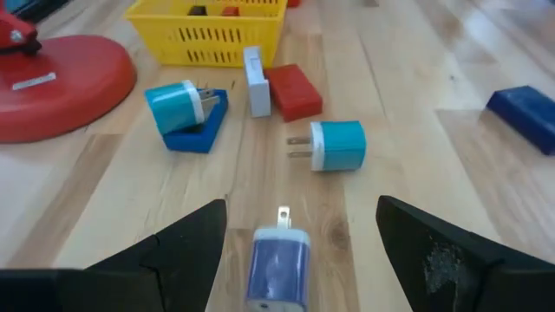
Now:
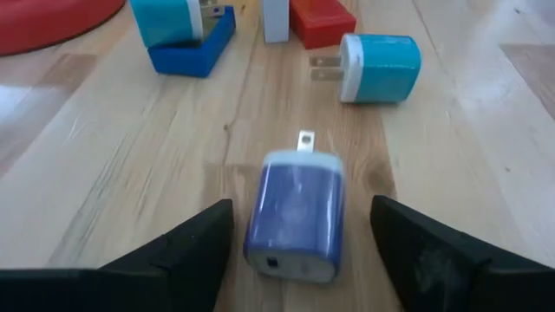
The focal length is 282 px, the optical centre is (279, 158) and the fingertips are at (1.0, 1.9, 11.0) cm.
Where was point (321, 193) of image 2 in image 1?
[293, 259]
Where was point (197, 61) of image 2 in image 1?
[200, 142]
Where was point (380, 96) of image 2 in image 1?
[340, 166]
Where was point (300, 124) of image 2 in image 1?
[282, 191]
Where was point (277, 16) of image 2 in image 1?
[261, 99]
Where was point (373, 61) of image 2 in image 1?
[331, 146]
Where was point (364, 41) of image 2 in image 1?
[325, 128]
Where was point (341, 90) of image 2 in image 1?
[311, 163]
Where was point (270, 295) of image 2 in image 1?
out of view
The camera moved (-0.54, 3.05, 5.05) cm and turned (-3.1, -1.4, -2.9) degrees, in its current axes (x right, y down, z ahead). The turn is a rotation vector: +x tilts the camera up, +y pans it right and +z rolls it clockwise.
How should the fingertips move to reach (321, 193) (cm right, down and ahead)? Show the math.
In image 1: (293, 259)
Lens distortion: small
Corrected for the turn = (293, 259) rotated by (3.1, 1.4, 2.9) degrees = (295, 243)
Shift in y = 243 − 193 = 50 px
Pixels from centre = 243 − 158 = 85 px
Depth = (focal length × move down − pixels from centre × move ahead) / shift = (282 × 3.05 − 85 × 5.05) / 50 = (860.1 − 429.25) / 50 = 430.85 / 50 = 8.6 cm
Right of the camera = (x − centre x) × depth / focal length = (321 − 279) × 8.6 / 282 = 1.3 cm
Down from the camera = (y − centre y) × depth / focal length = (193 − 158) × 8.6 / 282 = 1.1 cm
From the fingertips = (right, down, depth) − fingertips = (1.3, 1.1, 8.6) − (1.0, 1.9, 11.0) = (0.3, -0.8, -2.4) cm
Between the fingers? maybe
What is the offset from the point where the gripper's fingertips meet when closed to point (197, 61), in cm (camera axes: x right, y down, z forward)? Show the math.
In image 1: (200, 142)
Lens distortion: small
Corrected for the turn = (200, 142) rotated by (3.1, 1.4, 2.9) degrees = (208, 123)
Shift in y = 123 − 61 = 62 px
Pixels from centre = 123 − 158 = -35 px
Depth = (focal length × move down − pixels from centre × move ahead) / shift = (282 × 3.05 − (-35) × 5.05) / 62 = (860.1 − (-176.75)) / 62 = 1036.85 / 62 = 16.7 cm
Right of the camera = (x − centre x) × depth / focal length = (197 − 279) × 16.7 / 282 = -4.9 cm
Down from the camera = (y − centre y) × depth / focal length = (61 − 158) × 16.7 / 282 = -5.7 cm
From the fingertips = (right, down, depth) − fingertips = (-4.9, -5.7, 16.7) − (1.0, 1.9, 11.0) = (-5.9, -7.6, 5.7) cm
Between the fingers? no
